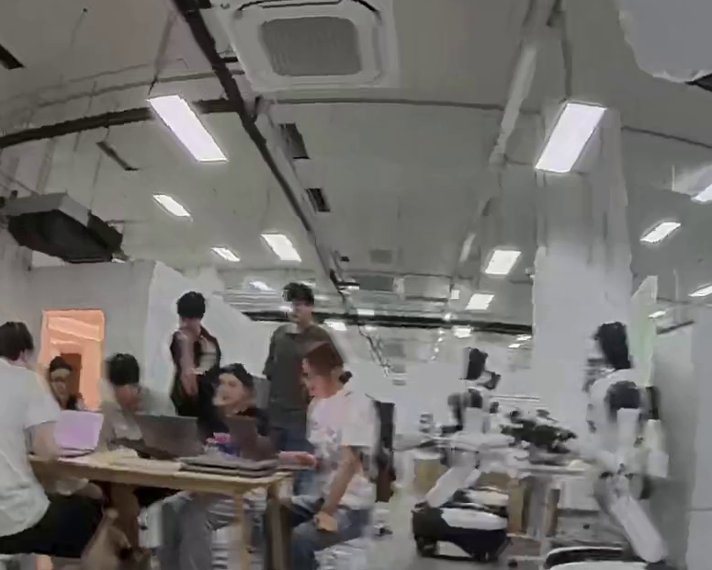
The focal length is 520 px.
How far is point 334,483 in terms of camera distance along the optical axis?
6.949 ft

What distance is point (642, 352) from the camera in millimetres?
3429

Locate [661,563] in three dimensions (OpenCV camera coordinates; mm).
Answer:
(1514, 1261, 1998)

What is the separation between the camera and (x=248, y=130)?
15.746 feet

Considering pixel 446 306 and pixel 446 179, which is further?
pixel 446 306

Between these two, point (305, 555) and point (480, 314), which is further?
point (480, 314)

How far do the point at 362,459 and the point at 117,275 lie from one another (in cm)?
614.3

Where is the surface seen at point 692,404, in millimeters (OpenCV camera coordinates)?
(2019, 606, 2659)

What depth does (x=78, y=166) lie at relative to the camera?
24.048 ft

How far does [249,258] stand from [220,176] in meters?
1.406

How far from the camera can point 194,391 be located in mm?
2816

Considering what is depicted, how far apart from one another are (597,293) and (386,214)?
4.373 m

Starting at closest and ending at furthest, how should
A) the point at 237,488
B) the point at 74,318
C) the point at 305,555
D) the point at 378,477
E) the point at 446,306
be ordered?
the point at 237,488
the point at 305,555
the point at 378,477
the point at 74,318
the point at 446,306

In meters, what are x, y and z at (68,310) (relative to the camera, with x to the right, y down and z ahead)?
(-4.297, 0.181, 7.152)

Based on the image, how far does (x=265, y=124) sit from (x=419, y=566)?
437.6 centimetres

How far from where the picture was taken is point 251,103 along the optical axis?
15.516 feet

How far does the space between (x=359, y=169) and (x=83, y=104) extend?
4.146 m

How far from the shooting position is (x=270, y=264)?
8366 millimetres

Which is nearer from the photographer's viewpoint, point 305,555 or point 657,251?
point 305,555

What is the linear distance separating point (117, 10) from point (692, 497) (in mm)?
6630

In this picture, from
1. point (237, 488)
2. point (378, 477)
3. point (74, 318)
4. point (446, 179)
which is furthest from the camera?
point (446, 179)

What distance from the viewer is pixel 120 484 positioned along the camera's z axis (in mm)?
2425

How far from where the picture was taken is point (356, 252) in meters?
9.577
